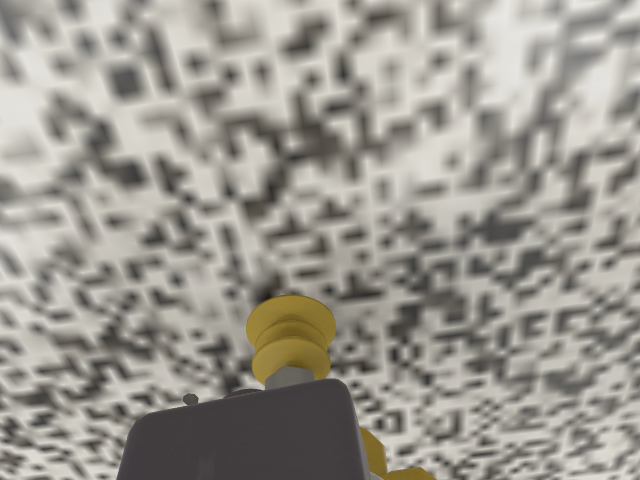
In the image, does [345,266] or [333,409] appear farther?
[345,266]

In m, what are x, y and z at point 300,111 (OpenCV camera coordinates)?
(-0.004, -0.027, 0.097)

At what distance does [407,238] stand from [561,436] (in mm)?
104

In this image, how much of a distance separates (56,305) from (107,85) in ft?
0.20

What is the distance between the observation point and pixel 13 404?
142 millimetres

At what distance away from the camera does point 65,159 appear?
101 mm

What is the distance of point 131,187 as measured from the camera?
0.345 ft

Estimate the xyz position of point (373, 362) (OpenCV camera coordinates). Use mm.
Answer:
(16, 36, 139)

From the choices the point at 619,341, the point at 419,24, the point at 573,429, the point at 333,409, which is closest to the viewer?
the point at 333,409

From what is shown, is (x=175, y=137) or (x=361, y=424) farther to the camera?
(x=361, y=424)

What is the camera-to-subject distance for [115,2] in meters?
0.09

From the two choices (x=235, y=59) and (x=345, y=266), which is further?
(x=345, y=266)

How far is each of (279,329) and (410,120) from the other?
0.195 feet

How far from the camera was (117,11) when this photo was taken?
8.6 cm

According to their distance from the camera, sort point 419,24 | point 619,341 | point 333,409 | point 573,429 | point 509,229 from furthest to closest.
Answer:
point 573,429 → point 619,341 → point 509,229 → point 419,24 → point 333,409

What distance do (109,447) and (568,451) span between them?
0.524 ft

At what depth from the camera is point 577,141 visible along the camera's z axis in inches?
4.07

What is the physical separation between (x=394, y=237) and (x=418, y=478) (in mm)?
53

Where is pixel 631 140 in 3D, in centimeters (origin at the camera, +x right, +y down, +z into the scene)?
(6.9, -2.2, 10.4)

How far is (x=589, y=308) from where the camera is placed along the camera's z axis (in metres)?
0.13

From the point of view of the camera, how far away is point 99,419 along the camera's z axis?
0.15 meters

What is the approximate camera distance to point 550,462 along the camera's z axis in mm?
171

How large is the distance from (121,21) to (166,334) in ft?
0.26
